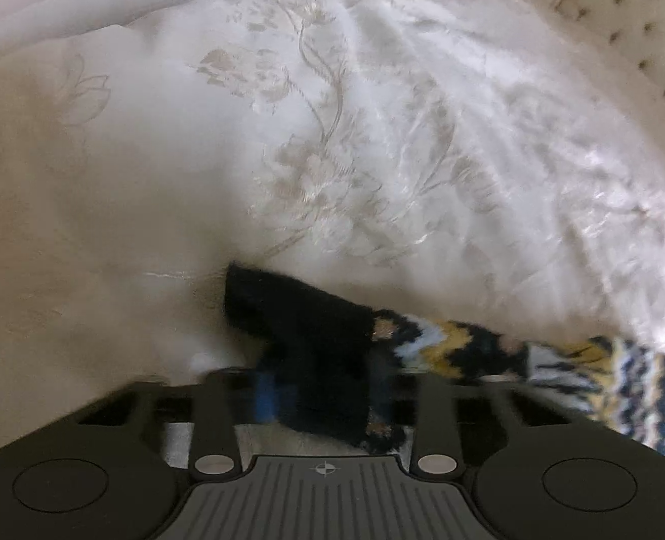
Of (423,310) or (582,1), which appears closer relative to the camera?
(423,310)

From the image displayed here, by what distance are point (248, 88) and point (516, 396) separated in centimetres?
20.0

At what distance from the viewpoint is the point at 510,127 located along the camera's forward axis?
34.5 centimetres

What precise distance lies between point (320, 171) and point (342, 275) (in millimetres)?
62

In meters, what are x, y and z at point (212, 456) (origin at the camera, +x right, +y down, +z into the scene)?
(-0.023, 0.036, 0.063)

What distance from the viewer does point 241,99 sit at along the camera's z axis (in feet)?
0.624

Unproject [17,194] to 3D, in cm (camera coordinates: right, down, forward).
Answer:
(-13.4, -3.2, 11.7)

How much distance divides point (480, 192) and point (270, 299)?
18.2cm

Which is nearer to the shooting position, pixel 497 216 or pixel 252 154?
pixel 252 154

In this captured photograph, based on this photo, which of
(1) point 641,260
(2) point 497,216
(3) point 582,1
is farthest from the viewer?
(3) point 582,1

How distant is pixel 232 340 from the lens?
0.461 ft

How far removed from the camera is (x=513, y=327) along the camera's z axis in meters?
0.204

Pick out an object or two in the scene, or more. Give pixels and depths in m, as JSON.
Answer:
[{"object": "cream bedspread", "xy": [379, 142], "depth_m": 0.230}]

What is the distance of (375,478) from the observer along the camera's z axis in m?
0.059

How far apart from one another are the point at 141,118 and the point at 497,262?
0.221 metres

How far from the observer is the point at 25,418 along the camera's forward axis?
92 millimetres

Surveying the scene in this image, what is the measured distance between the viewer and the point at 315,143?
0.208 meters

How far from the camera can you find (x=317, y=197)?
0.193 meters
